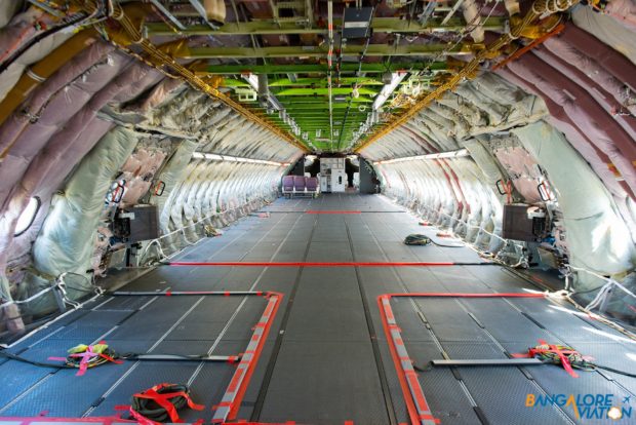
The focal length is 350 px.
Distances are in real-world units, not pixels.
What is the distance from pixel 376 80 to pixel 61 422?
814 cm

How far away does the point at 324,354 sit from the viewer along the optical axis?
5.30 metres

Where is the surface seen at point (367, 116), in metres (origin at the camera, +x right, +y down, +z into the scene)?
(2.06, -3.97, 14.44)

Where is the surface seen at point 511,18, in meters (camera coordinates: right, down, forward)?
(2.54, -2.54, 4.59)

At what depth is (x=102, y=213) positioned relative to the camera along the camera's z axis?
7.96 metres

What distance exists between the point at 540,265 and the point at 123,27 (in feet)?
36.3

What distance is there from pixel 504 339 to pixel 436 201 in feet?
47.1

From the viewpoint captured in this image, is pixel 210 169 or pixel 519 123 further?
pixel 210 169

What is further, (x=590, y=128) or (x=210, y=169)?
(x=210, y=169)

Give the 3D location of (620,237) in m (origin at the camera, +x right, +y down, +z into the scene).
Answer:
(5.94, 0.49, 6.85)

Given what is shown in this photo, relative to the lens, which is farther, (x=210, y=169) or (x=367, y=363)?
(x=210, y=169)

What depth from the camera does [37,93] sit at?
4699 millimetres

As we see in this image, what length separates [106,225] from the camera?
9.20 m

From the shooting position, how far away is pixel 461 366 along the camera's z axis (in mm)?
5008

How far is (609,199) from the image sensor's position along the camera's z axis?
6824 mm

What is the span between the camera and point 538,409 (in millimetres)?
4160

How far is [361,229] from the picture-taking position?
16.4m

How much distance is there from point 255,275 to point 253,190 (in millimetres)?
17934

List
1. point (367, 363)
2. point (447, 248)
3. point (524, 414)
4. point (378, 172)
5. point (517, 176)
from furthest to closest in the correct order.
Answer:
point (378, 172) → point (447, 248) → point (517, 176) → point (367, 363) → point (524, 414)

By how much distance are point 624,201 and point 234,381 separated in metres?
7.72

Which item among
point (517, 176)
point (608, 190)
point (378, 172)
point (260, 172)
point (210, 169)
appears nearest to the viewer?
point (608, 190)

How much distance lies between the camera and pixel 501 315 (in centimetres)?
678

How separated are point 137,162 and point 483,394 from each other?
8.89 meters
